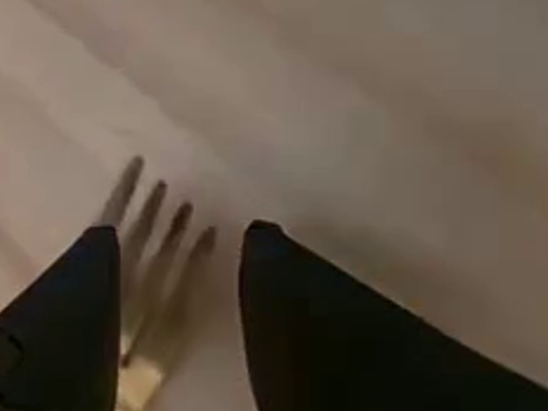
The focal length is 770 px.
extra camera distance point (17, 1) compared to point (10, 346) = 62 mm
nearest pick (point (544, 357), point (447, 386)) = point (447, 386)
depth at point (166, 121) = 123 mm
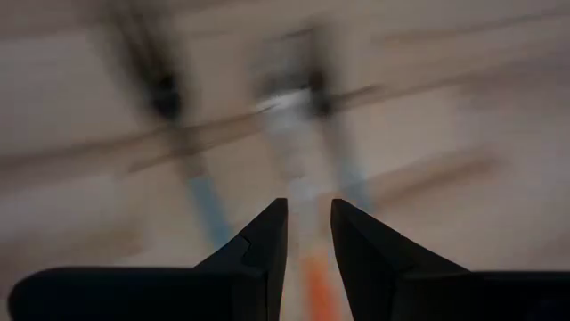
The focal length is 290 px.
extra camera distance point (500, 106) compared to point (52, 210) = 61 mm
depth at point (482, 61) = 193 mm
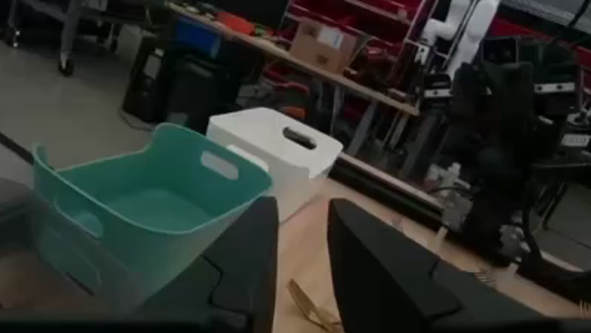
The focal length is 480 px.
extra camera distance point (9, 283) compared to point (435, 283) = 247 mm
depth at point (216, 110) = 3034 mm
